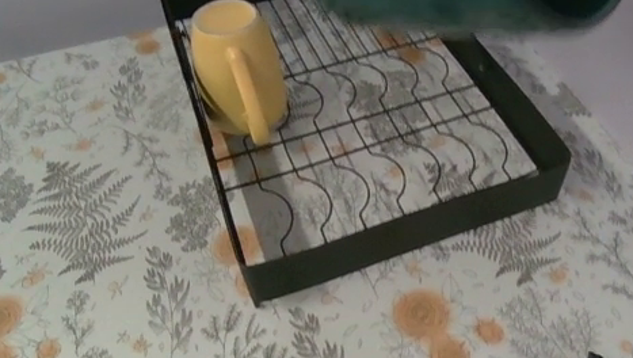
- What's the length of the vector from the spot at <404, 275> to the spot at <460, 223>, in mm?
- 65 mm
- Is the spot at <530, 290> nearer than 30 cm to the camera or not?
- no
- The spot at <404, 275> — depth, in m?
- 0.485 m
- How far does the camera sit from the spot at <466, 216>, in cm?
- 46.6 cm
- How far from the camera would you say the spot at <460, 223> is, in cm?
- 46.9 cm
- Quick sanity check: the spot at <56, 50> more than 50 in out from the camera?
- no
